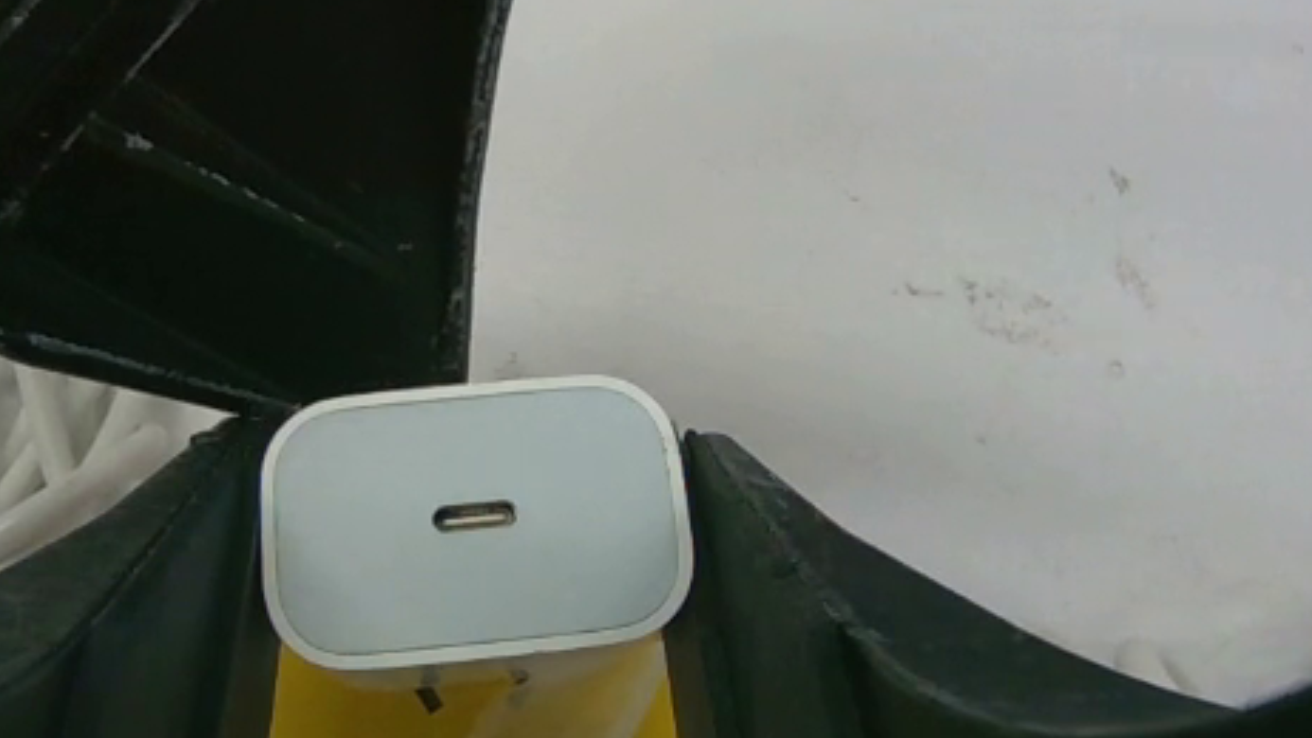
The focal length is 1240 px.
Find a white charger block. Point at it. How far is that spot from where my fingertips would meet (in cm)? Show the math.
Where the fingertips would meet: at (474, 456), depth ≈ 14.9 cm
White charger block: at (469, 506), depth ≈ 12.3 cm
Ahead = object depth - fingertip depth = 12.3 - 14.9 = -2.6 cm
Right of the fingertips ≈ 0.0 cm
Down from the fingertips ≈ 0.2 cm
Straight-line distance = sqrt(ahead^2 + right^2 + down^2) = sqrt((-2.6)^2 + 0.0^2 + 0.2^2) = 2.6 cm
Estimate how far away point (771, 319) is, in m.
0.307
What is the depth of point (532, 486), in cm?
12.4
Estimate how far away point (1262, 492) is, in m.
0.267
